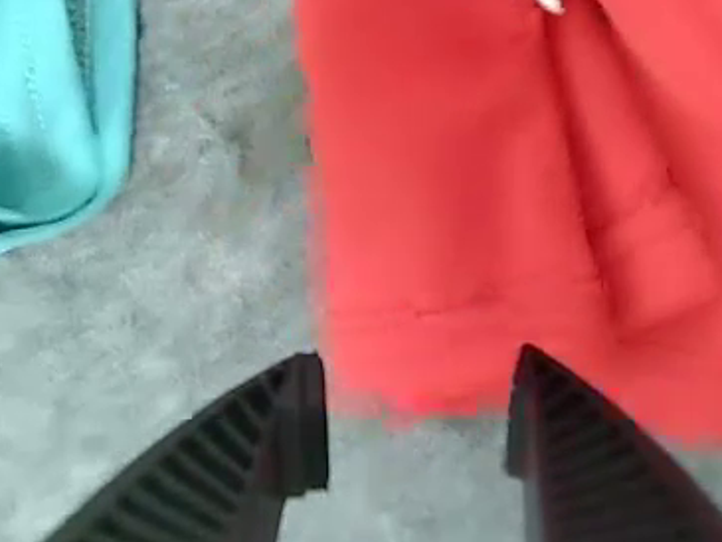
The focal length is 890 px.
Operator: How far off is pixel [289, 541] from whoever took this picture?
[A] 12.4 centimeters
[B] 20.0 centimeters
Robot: [B] 20.0 centimeters
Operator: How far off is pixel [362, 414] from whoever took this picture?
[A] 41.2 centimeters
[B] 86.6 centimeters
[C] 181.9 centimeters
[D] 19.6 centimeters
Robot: [D] 19.6 centimeters
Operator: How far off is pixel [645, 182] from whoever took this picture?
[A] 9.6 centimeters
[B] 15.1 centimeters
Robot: [B] 15.1 centimeters
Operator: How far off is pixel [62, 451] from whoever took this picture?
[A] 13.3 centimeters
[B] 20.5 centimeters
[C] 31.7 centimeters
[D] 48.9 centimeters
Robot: [B] 20.5 centimeters
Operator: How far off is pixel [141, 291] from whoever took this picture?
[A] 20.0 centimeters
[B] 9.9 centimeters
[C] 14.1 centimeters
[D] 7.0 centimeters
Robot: [A] 20.0 centimeters
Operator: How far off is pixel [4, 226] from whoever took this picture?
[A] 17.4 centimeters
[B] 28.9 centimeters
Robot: [A] 17.4 centimeters
